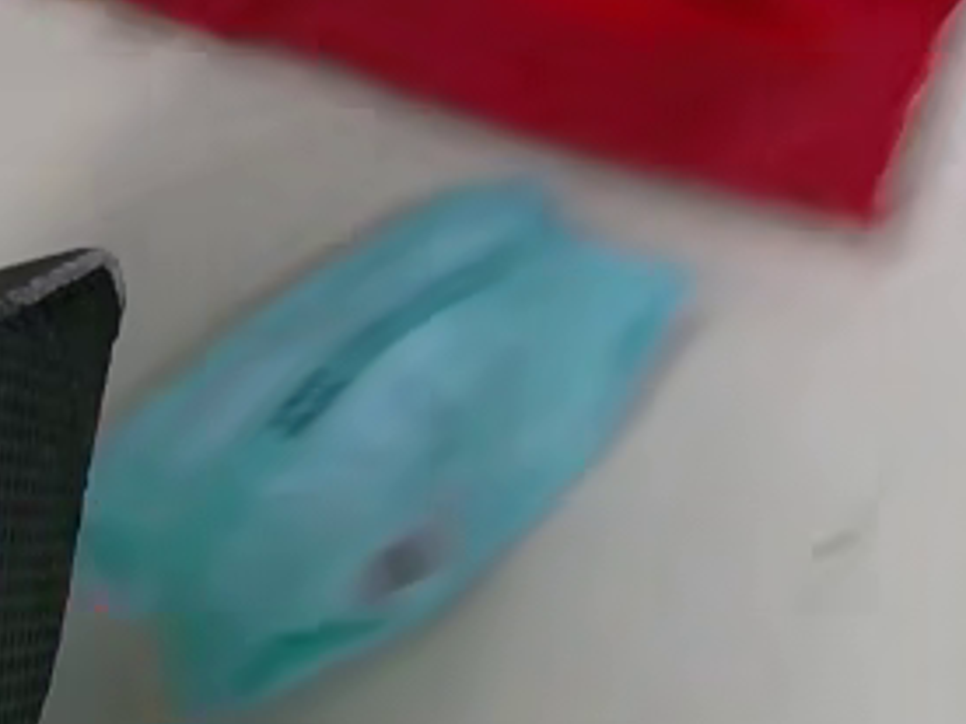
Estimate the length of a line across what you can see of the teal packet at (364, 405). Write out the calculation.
Physical size ≈ 5.7 cm
Edge pixels: (280, 295), (488, 568)
Size in pixels = √((488 − 280)² + (568 − 295)²) = 343 px
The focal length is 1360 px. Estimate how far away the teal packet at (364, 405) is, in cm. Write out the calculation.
Distance from the camera = focal length × physical size / size in pixels = 1360 × 5.7 / 343 = 22.6 cm
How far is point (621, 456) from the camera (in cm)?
23.5
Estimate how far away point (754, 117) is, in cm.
26.9
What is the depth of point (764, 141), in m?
0.265
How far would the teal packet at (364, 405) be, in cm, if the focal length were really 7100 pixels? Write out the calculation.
Distance from the camera = focal length × physical size / size in pixels = 7100 × 5.7 / 343 = 118.0 cm
